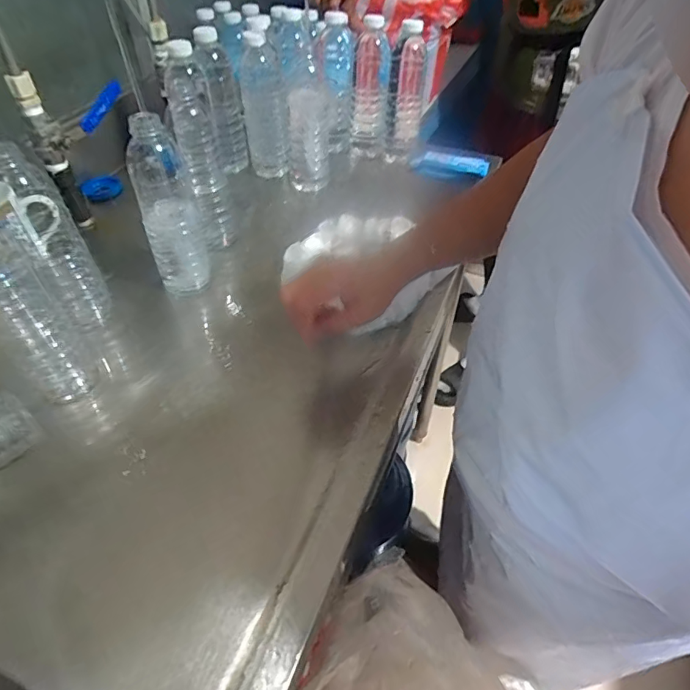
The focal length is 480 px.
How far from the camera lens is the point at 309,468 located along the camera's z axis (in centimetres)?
44.9

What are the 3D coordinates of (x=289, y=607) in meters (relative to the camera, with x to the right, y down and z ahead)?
(-0.042, 0.198, 0.362)

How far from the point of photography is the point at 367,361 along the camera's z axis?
54.5 centimetres

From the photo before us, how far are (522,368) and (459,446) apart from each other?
0.188 meters

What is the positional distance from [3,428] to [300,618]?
0.313 metres

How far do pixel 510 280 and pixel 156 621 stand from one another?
1.181 ft

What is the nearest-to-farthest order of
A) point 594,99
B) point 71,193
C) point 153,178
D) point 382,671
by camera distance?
point 594,99 < point 382,671 < point 153,178 < point 71,193

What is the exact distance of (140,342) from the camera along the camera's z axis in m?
0.552

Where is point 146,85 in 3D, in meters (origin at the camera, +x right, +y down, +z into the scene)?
(-0.328, -0.430, 0.794)

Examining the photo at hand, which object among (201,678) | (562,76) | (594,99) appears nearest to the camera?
(594,99)

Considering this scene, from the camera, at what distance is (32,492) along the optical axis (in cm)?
43.3

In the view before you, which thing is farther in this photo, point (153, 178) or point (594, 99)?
point (153, 178)

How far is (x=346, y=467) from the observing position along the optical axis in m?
0.450

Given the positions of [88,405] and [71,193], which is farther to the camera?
[71,193]

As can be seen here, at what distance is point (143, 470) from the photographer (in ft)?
1.493

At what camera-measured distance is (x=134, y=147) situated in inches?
19.31

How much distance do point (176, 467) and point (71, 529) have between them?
97mm

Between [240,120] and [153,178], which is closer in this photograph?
[153,178]

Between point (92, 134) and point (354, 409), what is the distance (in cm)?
49.9

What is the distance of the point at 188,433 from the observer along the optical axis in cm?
48.3

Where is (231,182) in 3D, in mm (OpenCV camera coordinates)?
(-182, -260, 767)

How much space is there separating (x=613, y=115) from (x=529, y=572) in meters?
0.369

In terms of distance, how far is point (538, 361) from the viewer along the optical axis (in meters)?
0.274
